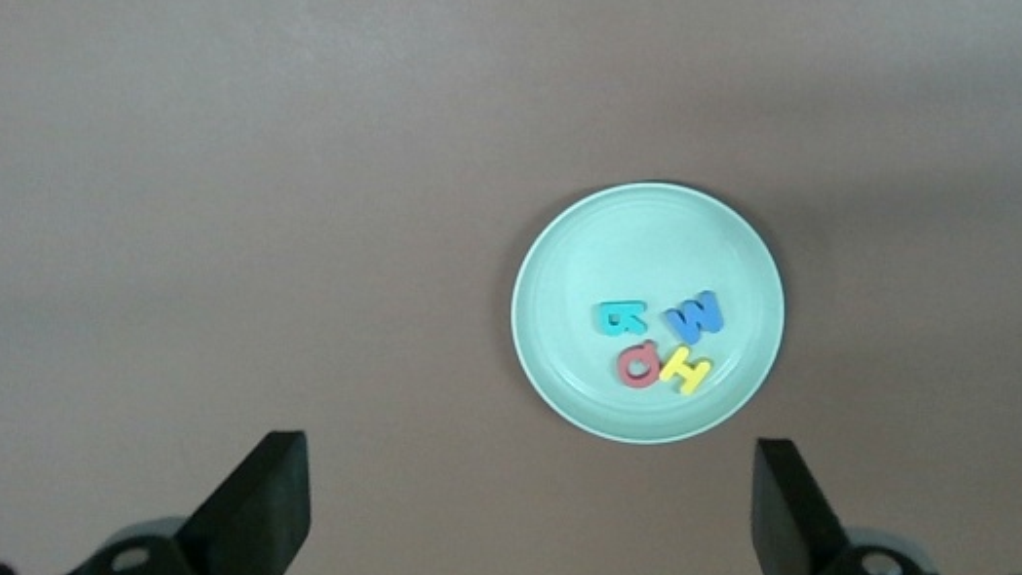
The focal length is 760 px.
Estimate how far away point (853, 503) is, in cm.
60.9
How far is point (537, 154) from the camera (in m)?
0.562
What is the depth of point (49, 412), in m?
0.589
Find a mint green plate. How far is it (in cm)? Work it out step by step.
Position in the image: (648, 242)
Endpoints: (513, 313), (783, 313)
Span in pixels = 783 - 513 = 270 px
Physical span: about 19.9 cm
Distance = focal length * physical span / span in pixels = 760 * 19.9 / 270 = 56.0 cm
